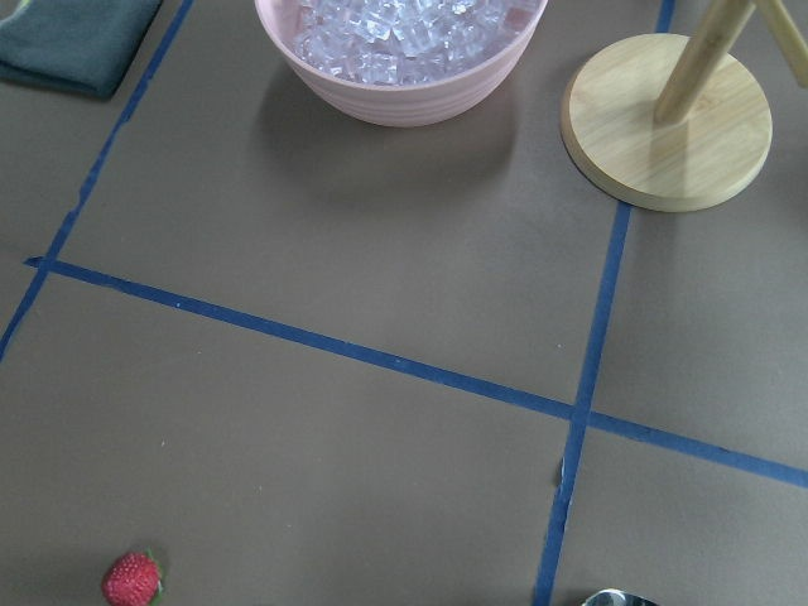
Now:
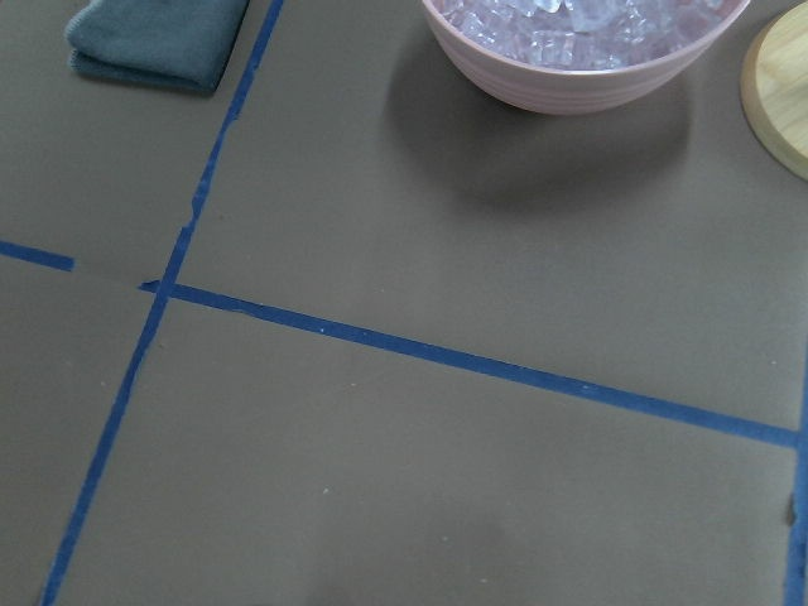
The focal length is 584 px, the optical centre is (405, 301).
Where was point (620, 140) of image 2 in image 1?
[453, 153]
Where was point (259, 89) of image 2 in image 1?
[150, 96]
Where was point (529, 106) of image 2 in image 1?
[362, 118]
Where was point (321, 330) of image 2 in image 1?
[177, 304]
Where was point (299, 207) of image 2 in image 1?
[172, 199]
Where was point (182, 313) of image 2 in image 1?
[58, 286]
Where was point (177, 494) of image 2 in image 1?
[34, 442]
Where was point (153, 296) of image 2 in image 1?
[35, 270]
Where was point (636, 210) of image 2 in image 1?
[460, 212]
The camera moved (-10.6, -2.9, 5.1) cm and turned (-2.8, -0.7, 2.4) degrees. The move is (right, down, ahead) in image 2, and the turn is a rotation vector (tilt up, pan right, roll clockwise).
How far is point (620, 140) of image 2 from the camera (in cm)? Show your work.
Same point in image 1: (453, 153)
Lens distortion: small
Corrected for the turn = (453, 153) rotated by (2.8, 0.7, -2.4) degrees = (454, 120)
Parallax in x = 454 − 620 = -166 px
Pixels from centre = 454 − 405 = 49 px
Depth = (focal length × move right − pixels from centre × move ahead) ÷ parallax = (584 × (-10.6) − 49 × 5.1) ÷ (-166) = (-6190.4 − 249.9) ÷ (-166) = -6440.3 ÷ (-166) = 38.8 cm
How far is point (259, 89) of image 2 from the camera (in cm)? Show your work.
Same point in image 1: (150, 96)
Lens distortion: small
Corrected for the turn = (150, 96) rotated by (2.8, 0.7, -2.4) degrees = (145, 76)
Parallax in x = 145 − 259 = -114 px
Pixels from centre = 145 − 405 = -260 px
Depth = (focal length × move right − pixels from centre × move ahead) ÷ parallax = (584 × (-10.6) − (-260) × 5.1) ÷ (-114) = (-6190.4 − (-1326)) ÷ (-114) = -4864.4 ÷ (-114) = 42.7 cm
